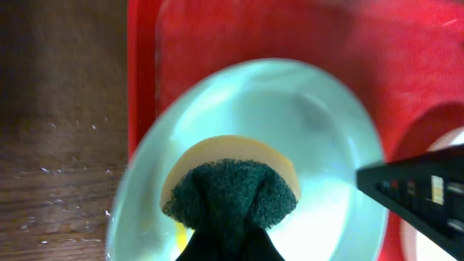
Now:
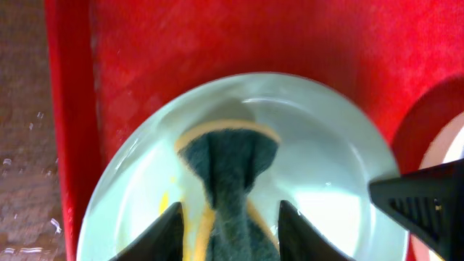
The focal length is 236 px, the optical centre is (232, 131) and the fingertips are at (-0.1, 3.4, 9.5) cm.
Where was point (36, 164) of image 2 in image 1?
[99, 162]
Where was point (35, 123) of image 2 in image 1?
[101, 124]
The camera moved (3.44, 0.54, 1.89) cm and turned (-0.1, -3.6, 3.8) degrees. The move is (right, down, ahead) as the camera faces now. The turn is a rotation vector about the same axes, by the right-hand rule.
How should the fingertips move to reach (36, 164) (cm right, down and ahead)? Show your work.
Same point in image 1: (99, 162)
Lens distortion: small
Without the rotation = (99, 162) rotated by (0.1, 3.6, -3.8) degrees = (120, 169)
Disparity in x = 120 - 36 = 84 px
Pixels from centre = 120 - 232 = -112 px
Depth = (focal length * move right - pixels from centre * move ahead) / disparity = (236 * 3.44 - (-112) * 1.89) / 84 = (811.84 - (-211.68)) / 84 = 1023.52 / 84 = 12.2 cm
Right of the camera ≈ -10.3 cm
Down from the camera ≈ 1.7 cm
Offset = (right, down, depth) - fingertips = (-10.3, 1.7, 12.2) - (-0.1, 3.4, 9.5) = (-10.2, -1.7, 2.7) cm
Is that point where the fingertips would close? no
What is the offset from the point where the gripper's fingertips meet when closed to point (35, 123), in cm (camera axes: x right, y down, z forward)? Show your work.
Same point in image 1: (101, 124)
Lens distortion: small
Without the rotation = (101, 124) rotated by (0.1, 3.6, -3.8) degrees = (120, 132)
Disparity in x = 120 - 35 = 85 px
Pixels from centre = 120 - 232 = -112 px
Depth = (focal length * move right - pixels from centre * move ahead) / disparity = (236 * 3.44 - (-112) * 1.89) / 85 = (811.84 - (-211.68)) / 85 = 1023.52 / 85 = 12.0 cm
Right of the camera = (x - centre x) * depth / focal length = (35 - 232) * 12.0 / 236 = -10.0 cm
Down from the camera = (y - centre y) * depth / focal length = (123 - 131) * 12.0 / 236 = -0.4 cm
Offset = (right, down, depth) - fingertips = (-10.0, -0.4, 12.0) - (-0.1, 3.4, 9.5) = (-9.9, -3.8, 2.5) cm
Is that point where the fingertips would close? no
